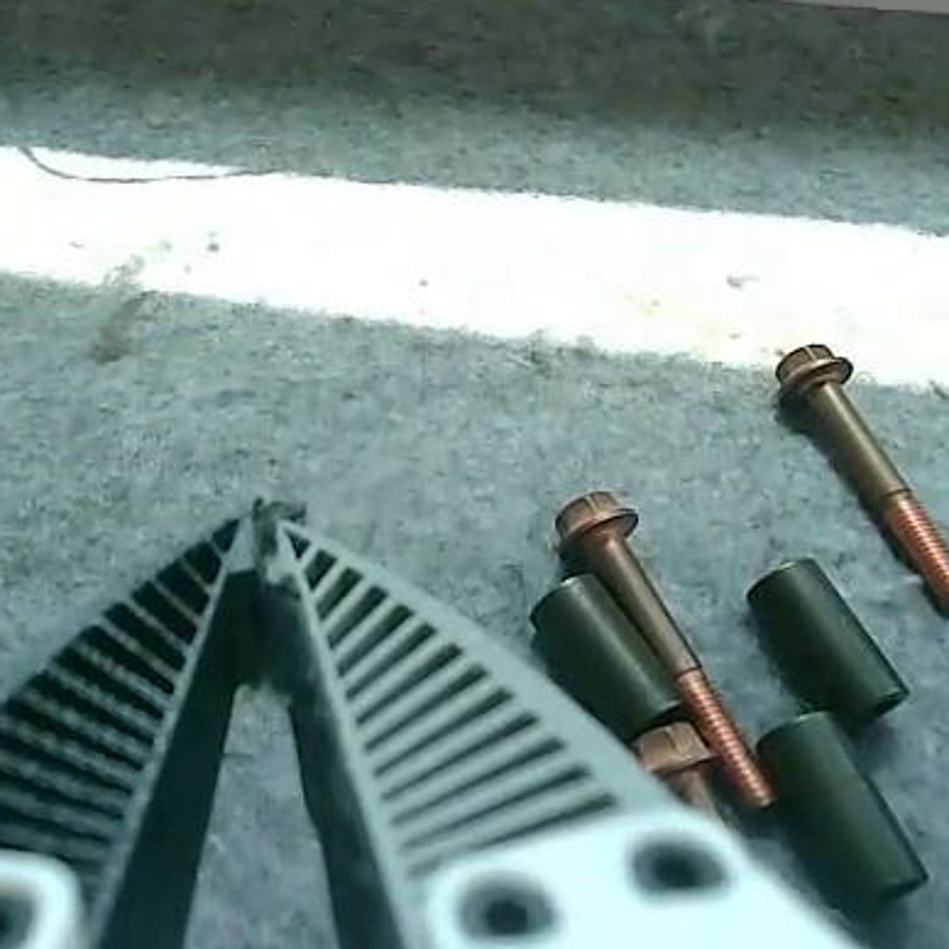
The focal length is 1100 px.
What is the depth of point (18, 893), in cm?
7.1
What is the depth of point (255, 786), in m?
0.224
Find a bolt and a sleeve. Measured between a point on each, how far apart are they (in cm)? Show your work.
Bolt: at (661, 620), depth ≈ 24.3 cm
Sleeve: at (825, 637), depth ≈ 23.8 cm
Difference across the image ≈ 3.4 cm
Depth difference = 24.3 − 23.8 = 0.5 cm
Total distance = √(difference across the image² + depth difference²) = √(3.4² + 0.5²) = 3.4 cm
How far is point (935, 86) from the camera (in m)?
0.413
